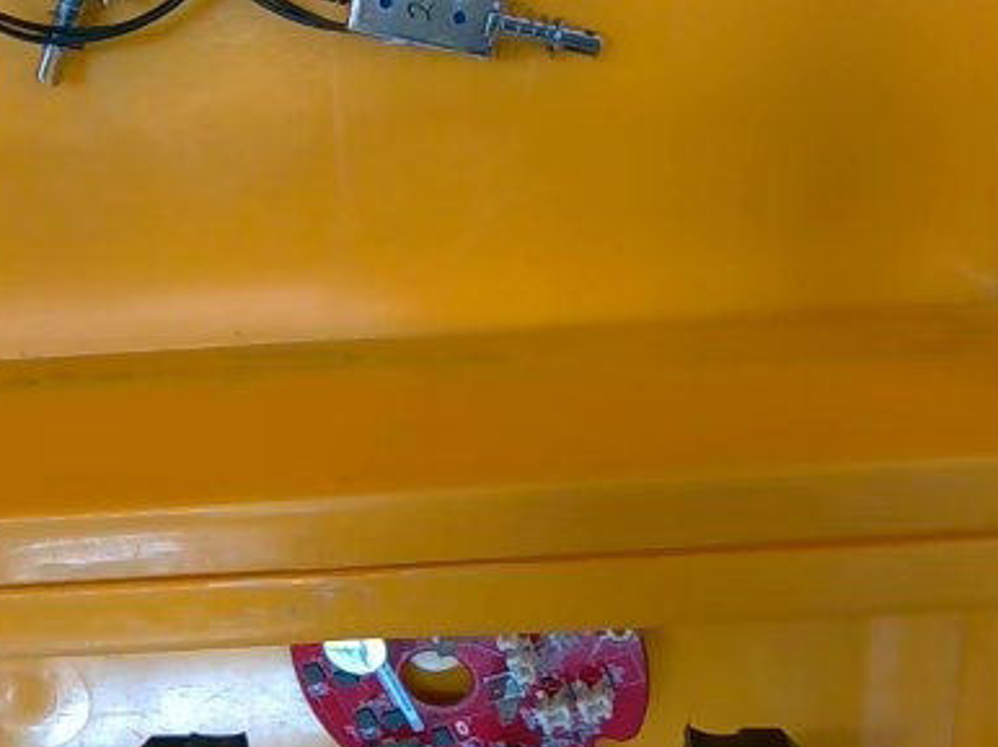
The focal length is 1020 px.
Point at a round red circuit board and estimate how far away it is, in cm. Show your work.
Pixel: (557, 699)
Opposite edges: (327, 729), (642, 715)
Size in pixels = sqrt((642 - 327)^2 + (729 - 715)^2) = 315 px
Actual size: about 8.4 cm
Depth = focal length * actual size / size in pixels = 1020 * 8.4 / 315 = 27.2 cm
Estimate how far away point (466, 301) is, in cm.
23.8
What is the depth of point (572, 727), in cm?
25.6
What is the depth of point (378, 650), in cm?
25.8
